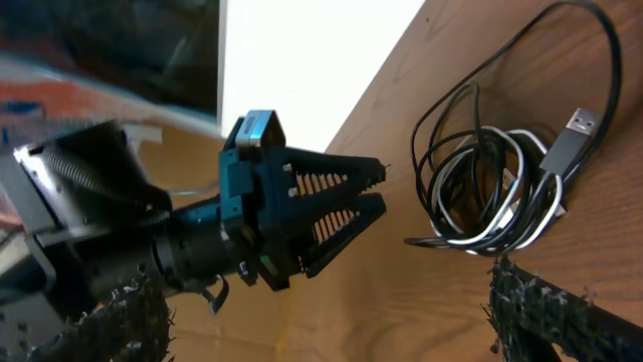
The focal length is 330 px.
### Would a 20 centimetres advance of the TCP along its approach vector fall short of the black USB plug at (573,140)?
no

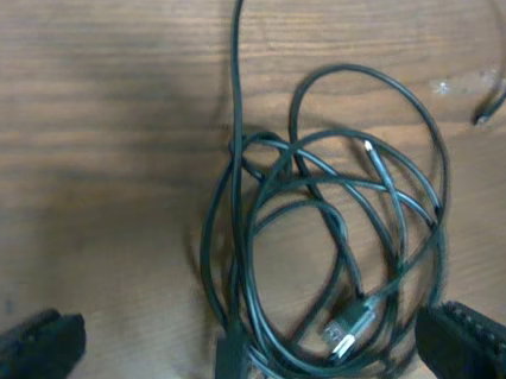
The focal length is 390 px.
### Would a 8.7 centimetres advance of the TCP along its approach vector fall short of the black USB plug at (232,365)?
no

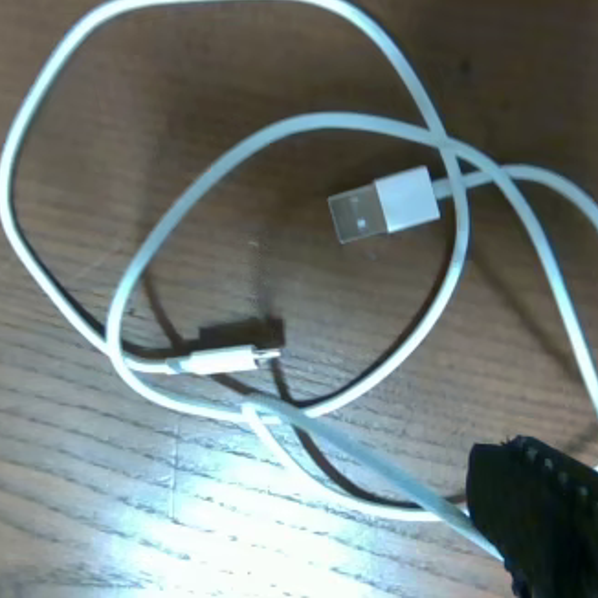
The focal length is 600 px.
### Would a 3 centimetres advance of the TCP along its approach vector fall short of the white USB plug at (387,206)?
yes

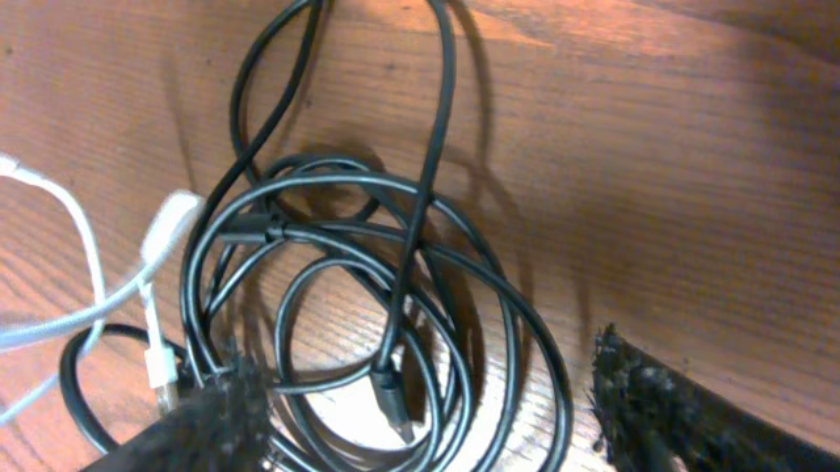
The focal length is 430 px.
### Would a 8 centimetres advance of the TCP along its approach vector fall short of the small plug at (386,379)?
no

